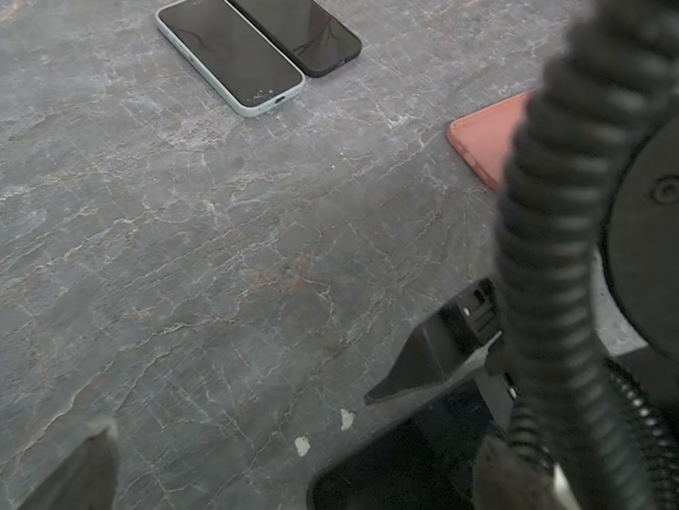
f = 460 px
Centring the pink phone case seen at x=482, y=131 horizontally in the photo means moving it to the left.
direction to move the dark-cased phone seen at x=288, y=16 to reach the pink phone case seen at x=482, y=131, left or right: right
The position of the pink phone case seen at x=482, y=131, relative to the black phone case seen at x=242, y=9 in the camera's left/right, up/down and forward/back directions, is 22.5 cm right, 12.0 cm down and 3.9 cm back.
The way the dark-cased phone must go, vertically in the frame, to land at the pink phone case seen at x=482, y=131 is down.
